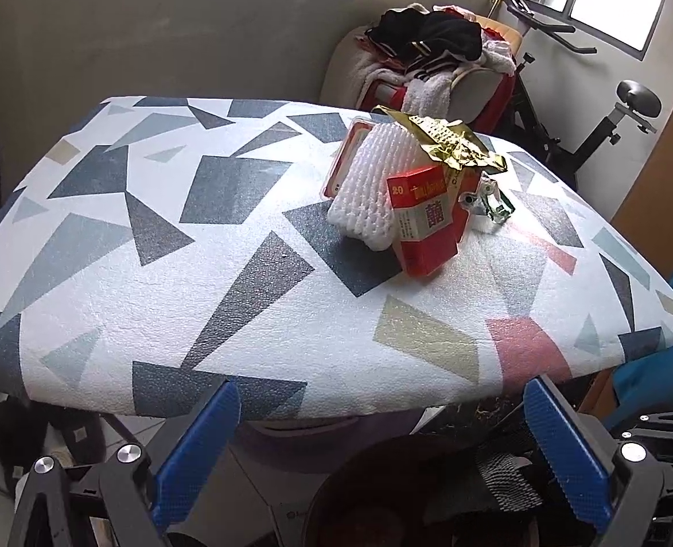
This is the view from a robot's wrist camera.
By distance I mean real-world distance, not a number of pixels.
Between point (212, 346) and point (582, 431), what's the distance? Answer in a sentence. -> The segment joining point (212, 346) and point (582, 431) has a length of 9 inches.
Ranking point (213, 128) and point (246, 298) by distance from the camera, which comes out farther? Tell me briefly. -> For point (213, 128) versus point (246, 298), the deeper object is point (213, 128).
Say the depth of point (582, 431). Tell me briefly. -> The z-distance from the camera to point (582, 431) is 3 inches.
